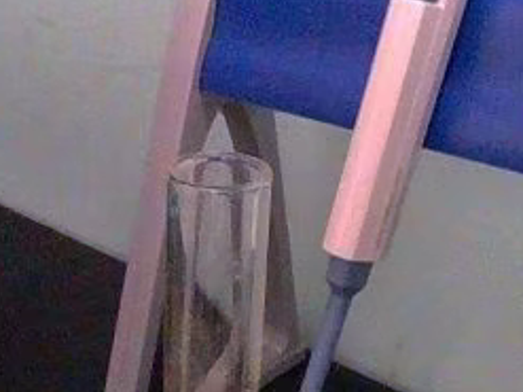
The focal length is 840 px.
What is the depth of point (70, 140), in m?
0.70
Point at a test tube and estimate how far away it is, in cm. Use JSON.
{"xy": [219, 189], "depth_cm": 12.0}
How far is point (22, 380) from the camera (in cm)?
52.5
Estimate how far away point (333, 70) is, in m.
0.36
